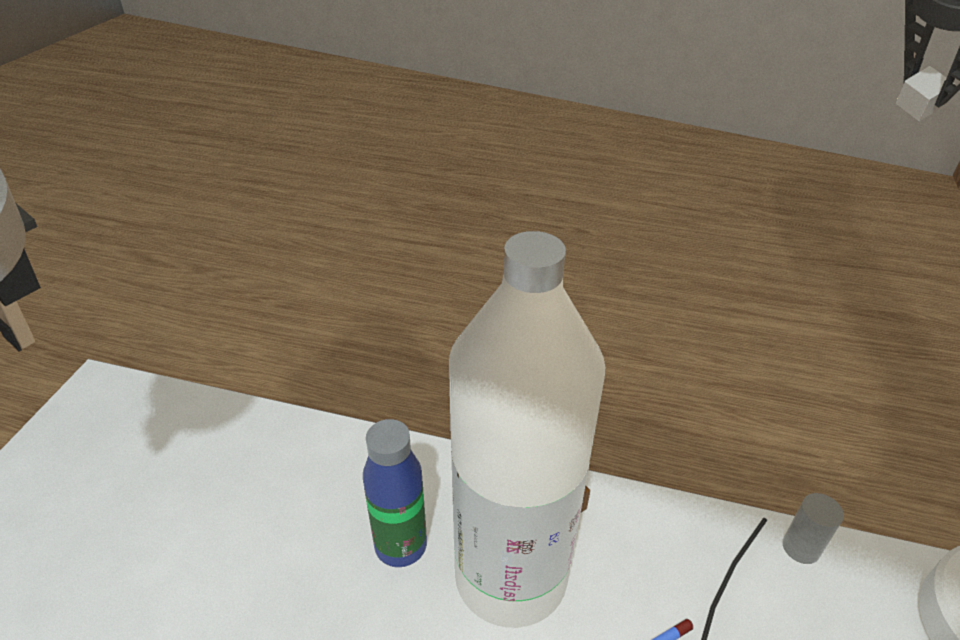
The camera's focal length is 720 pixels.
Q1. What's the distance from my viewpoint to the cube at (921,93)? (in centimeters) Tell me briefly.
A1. Around 73.4 cm.

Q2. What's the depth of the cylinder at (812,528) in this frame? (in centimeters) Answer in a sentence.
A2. Its depth is about 54.0 cm.

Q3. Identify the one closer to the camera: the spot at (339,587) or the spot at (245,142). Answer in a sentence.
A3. The spot at (339,587) is nearer the lens.

